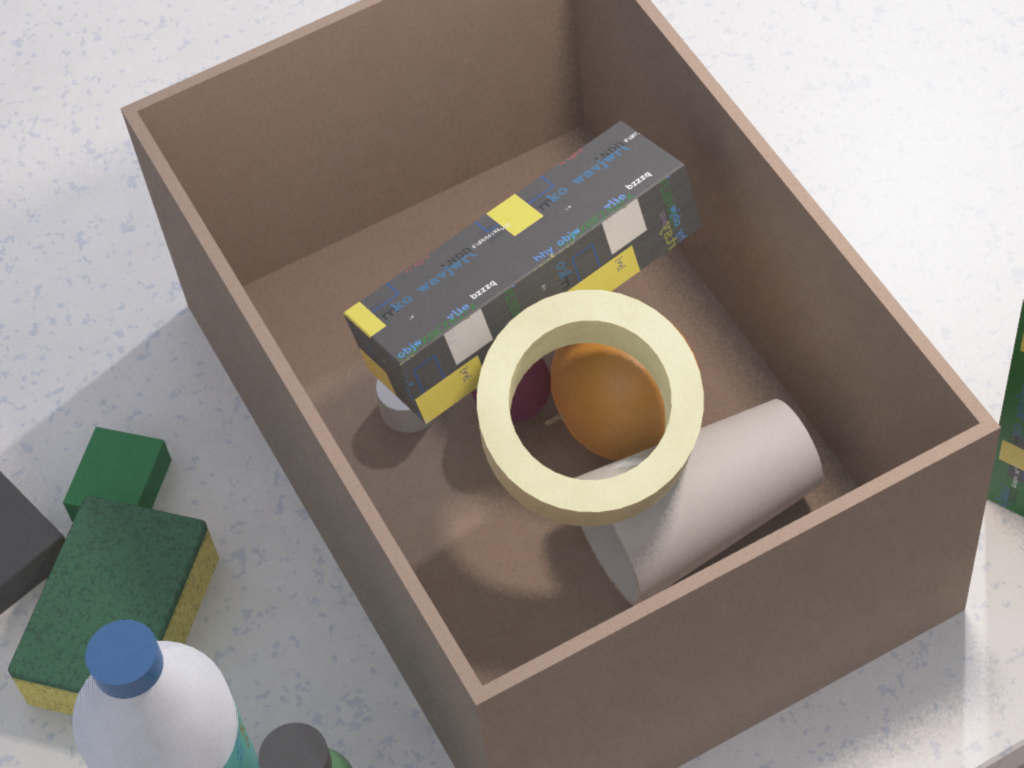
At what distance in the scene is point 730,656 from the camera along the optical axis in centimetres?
100.5

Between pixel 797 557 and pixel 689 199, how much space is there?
0.211 metres

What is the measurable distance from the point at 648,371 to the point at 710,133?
0.127 metres

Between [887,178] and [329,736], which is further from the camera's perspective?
[887,178]

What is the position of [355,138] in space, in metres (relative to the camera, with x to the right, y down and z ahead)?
(-0.085, -0.133, 1.205)

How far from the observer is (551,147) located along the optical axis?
129.0 cm

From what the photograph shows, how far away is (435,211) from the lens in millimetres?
1270

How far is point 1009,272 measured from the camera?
121.9 centimetres

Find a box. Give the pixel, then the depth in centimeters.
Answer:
[523, 265], 105.5 centimeters

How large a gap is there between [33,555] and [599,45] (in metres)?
0.406

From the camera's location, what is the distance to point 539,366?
1163 mm

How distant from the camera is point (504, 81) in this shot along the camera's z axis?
1.232 metres

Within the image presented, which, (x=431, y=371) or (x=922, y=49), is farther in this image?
(x=922, y=49)

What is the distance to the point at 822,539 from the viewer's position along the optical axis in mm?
961

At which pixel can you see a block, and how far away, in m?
(119, 470), 1.169 m

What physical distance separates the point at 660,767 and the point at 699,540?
0.111 meters

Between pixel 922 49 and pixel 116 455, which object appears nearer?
pixel 116 455

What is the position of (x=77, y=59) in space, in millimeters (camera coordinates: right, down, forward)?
(-267, -199, 1362)

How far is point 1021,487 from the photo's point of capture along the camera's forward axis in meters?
1.114
